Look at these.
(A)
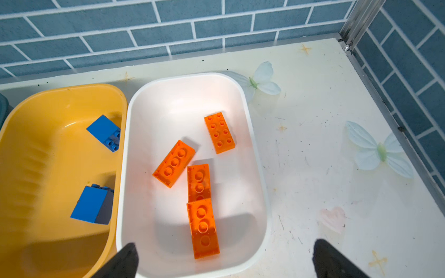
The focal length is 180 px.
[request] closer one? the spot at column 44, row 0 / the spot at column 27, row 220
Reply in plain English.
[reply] The spot at column 27, row 220 is the nearer one.
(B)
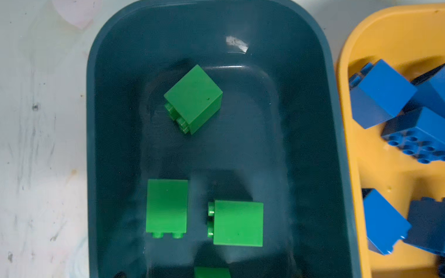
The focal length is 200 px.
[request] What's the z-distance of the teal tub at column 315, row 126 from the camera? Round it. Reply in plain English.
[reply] The depth is 0.16 meters.
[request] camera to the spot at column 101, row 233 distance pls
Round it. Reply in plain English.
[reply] Estimated at 0.11 meters.
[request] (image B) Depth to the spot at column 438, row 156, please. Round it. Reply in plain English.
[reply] Somewhere near 0.19 meters.
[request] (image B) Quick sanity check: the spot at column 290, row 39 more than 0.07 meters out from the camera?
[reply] Yes
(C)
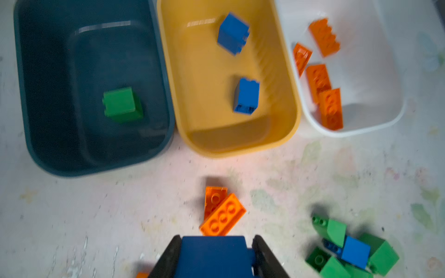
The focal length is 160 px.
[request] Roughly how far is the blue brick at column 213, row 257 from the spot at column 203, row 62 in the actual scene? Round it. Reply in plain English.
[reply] I get 0.27 meters.
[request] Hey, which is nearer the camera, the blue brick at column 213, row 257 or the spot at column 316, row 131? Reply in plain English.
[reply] The blue brick at column 213, row 257, it seems.
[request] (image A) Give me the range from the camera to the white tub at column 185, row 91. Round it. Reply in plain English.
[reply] 0.30 meters or so.
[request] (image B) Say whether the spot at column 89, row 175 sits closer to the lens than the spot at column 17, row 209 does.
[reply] Yes
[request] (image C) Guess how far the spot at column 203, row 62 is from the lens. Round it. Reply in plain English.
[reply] About 0.27 meters.
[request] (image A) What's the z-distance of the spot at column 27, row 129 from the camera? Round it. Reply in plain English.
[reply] Roughly 0.26 meters.
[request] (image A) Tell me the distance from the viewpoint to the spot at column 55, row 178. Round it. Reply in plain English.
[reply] Roughly 0.28 meters.
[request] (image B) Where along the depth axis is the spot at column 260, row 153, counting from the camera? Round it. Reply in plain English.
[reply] The spot at column 260, row 153 sits about 0.19 meters away.
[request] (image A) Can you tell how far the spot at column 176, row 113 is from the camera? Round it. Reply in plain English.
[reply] It's 0.32 meters away.
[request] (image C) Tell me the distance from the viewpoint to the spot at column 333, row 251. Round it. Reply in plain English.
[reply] Around 0.23 meters.
